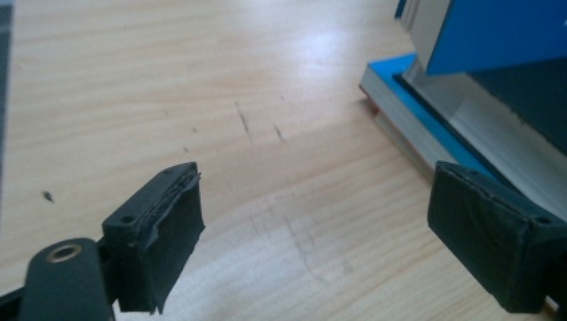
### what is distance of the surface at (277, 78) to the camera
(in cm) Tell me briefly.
24.5 centimeters or so.

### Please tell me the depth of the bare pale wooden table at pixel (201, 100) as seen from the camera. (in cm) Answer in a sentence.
It's roughly 22.1 centimeters from the lens.

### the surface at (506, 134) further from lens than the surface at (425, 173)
no

